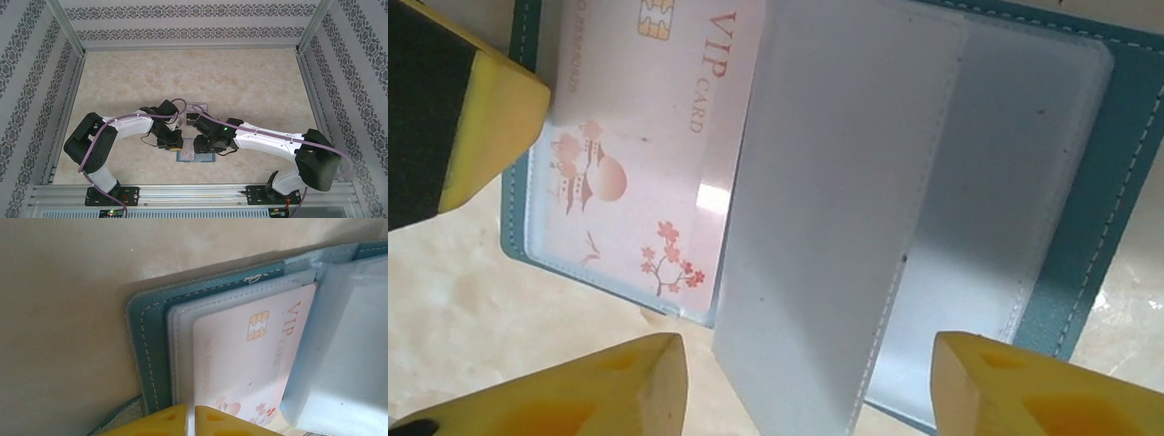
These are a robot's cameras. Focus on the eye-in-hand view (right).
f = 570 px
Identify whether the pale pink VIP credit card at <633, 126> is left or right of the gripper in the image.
left

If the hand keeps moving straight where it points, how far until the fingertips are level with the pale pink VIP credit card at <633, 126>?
65 mm

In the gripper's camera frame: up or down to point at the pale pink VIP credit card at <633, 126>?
up

